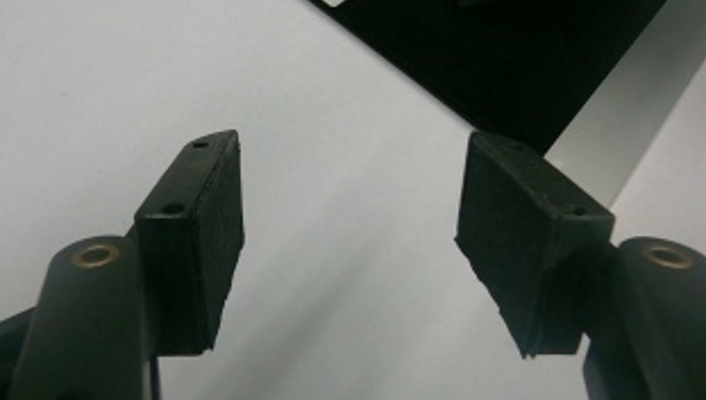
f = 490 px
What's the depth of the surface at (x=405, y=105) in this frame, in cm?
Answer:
around 19.2cm
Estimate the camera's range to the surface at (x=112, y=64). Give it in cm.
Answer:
around 17.4cm
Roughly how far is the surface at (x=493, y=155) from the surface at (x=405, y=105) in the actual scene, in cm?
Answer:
around 9.8cm
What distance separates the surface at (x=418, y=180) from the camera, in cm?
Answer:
around 17.8cm
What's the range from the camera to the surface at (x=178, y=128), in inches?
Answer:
around 6.6in
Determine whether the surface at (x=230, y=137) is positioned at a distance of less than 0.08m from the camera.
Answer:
nope
